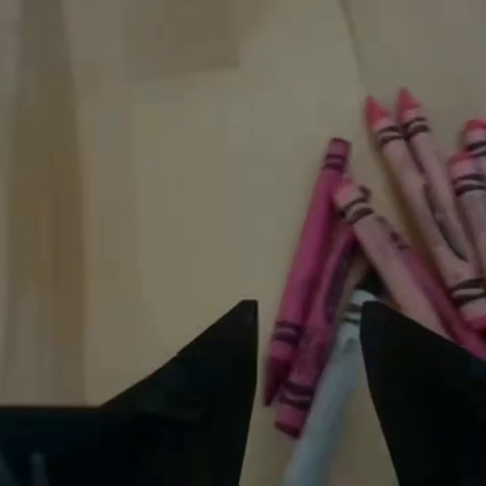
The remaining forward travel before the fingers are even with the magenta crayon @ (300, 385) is 0.4in.
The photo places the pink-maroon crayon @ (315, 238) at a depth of 5.6in.
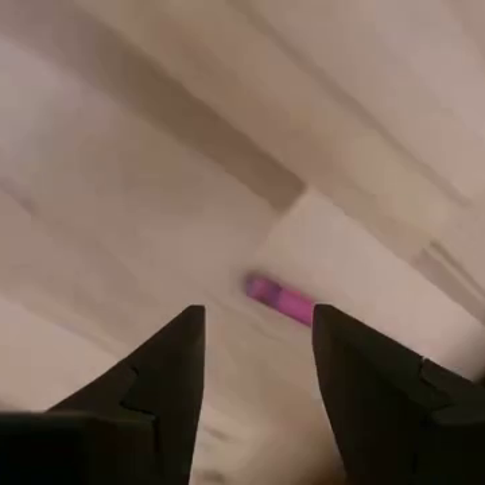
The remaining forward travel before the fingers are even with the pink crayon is 1.8in.
